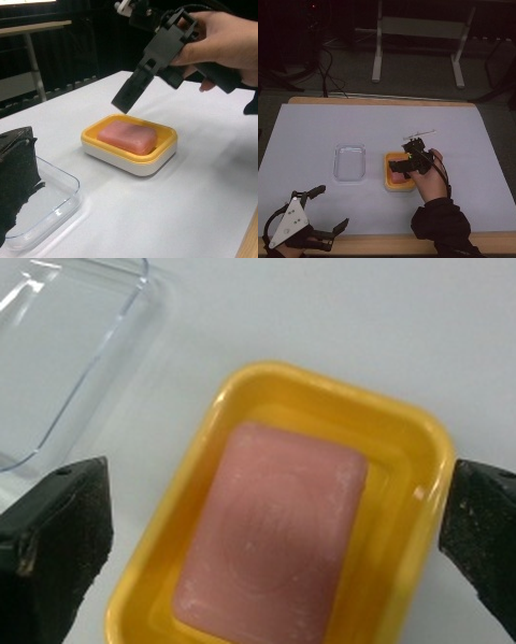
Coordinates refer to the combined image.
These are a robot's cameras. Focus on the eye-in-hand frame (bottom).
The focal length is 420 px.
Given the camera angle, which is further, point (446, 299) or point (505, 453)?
point (446, 299)

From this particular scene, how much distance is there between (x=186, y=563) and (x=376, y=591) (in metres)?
0.07

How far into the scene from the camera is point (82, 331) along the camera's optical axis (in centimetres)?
22.9

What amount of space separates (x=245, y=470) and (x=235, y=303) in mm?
116

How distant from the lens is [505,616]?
78mm

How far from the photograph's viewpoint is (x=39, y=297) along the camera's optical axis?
0.24 meters

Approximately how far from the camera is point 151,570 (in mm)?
151

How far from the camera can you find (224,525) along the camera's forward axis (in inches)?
5.67

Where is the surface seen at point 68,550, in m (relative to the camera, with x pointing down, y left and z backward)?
(0.018, 0.034, -0.072)

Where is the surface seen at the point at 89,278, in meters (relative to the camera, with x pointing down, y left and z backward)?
(-0.102, 0.099, -0.242)

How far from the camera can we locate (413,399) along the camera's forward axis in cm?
20.0

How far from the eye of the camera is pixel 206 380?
21.2 centimetres

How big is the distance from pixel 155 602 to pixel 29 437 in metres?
0.11

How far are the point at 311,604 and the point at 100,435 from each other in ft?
0.43

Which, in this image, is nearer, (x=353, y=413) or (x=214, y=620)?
(x=214, y=620)

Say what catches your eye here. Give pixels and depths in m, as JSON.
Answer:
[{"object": "pink soap bar", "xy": [280, 541], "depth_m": 0.140}, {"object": "yellow soap dish", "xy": [327, 393], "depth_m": 0.166}]

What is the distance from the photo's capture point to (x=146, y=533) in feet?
0.50

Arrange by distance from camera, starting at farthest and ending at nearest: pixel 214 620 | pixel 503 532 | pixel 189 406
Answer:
pixel 189 406, pixel 214 620, pixel 503 532
